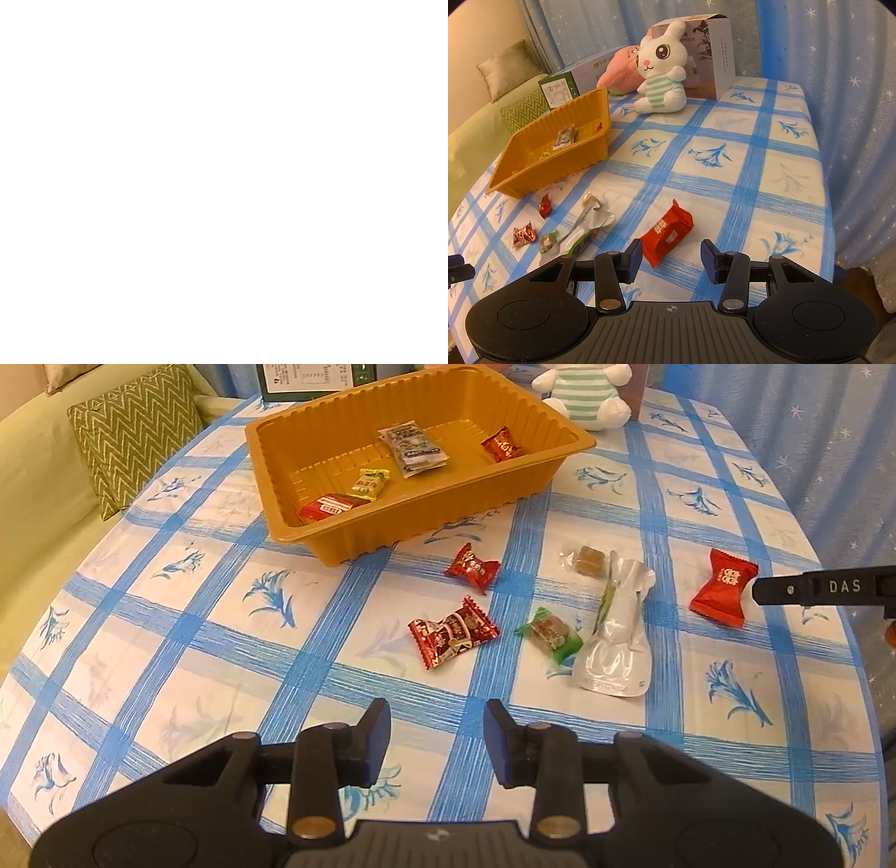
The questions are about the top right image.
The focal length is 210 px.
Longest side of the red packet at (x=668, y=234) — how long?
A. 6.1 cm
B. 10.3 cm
A
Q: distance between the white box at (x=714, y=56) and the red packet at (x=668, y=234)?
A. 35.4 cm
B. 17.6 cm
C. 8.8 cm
A
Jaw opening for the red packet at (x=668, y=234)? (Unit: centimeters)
3.1 cm
